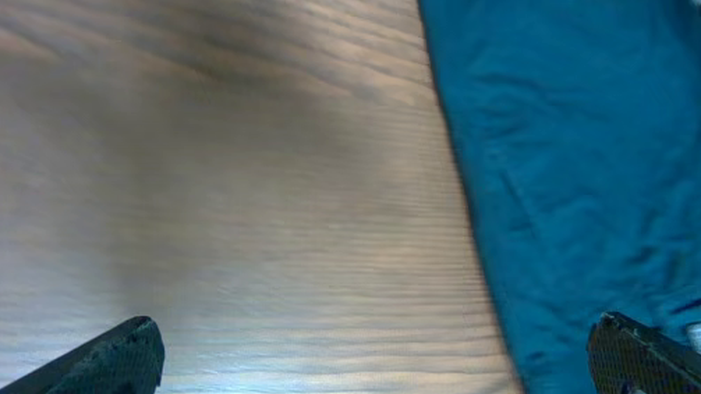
Prompt: What's the length of the vector from the point at (134, 216) to the point at (403, 294)?
1: 22 millimetres
2: 43 millimetres
3: 158 millimetres
4: 82 millimetres
Response: 3

Prompt: If I'm looking through this camera, how far away is the point at (134, 216)?
1: 235 millimetres
2: 122 millimetres
Response: 1

Prompt: Looking at this photo, is the point at (172, 100) or the point at (594, 262) farther from where the picture was taken?
1: the point at (172, 100)
2: the point at (594, 262)
Response: 2

Prompt: distance camera the point at (211, 85)
1: 258 millimetres
2: 142 millimetres
Response: 1

Prompt: Which of these two is further from the camera: the point at (94, 302), the point at (591, 318)?
1: the point at (591, 318)
2: the point at (94, 302)
Response: 1

Prompt: Estimate how far from the lens the point at (403, 294) is.
1: 139 millimetres
2: 33 millimetres
3: 283 millimetres
4: 68 millimetres
Response: 3

Prompt: So how far is the point at (94, 302) from the point at (172, 100)?
1: 109 millimetres
2: 377 millimetres
3: 202 millimetres
Response: 1

